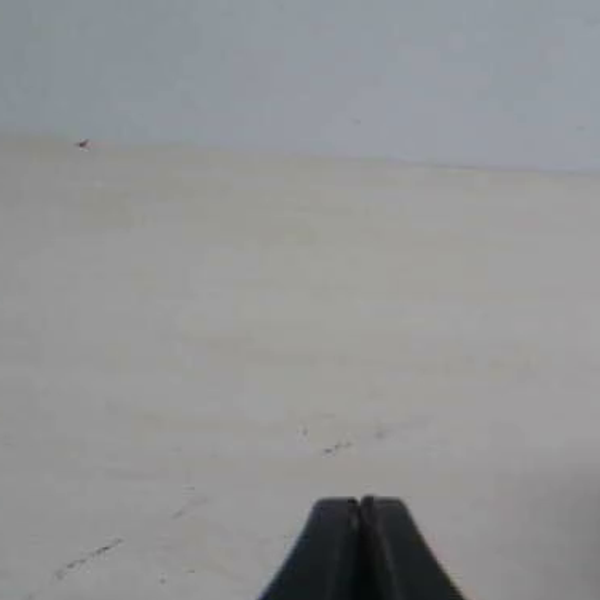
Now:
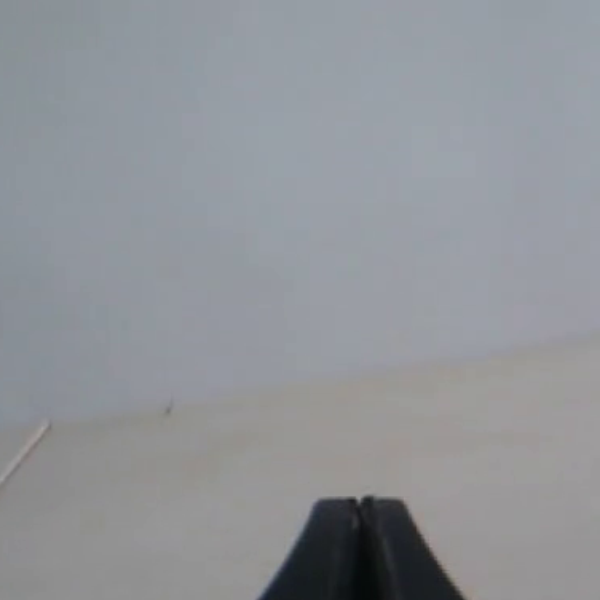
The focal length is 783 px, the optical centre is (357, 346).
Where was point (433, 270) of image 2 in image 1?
[402, 56]
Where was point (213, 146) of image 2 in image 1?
out of view
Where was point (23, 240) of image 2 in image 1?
out of view
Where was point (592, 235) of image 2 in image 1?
[576, 58]
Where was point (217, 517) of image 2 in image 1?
[123, 265]
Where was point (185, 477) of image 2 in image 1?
[93, 218]
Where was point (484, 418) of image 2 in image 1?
[418, 226]
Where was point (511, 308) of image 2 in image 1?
[471, 120]
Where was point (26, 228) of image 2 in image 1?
out of view
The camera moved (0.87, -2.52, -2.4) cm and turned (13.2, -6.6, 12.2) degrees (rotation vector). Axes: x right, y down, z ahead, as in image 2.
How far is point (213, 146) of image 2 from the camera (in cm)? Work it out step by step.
Match in image 1: out of view, so can't triangulate
Depth ≈ 61.0 cm
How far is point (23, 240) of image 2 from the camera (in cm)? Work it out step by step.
Match in image 1: out of view, so can't triangulate
Depth ≈ 64.6 cm
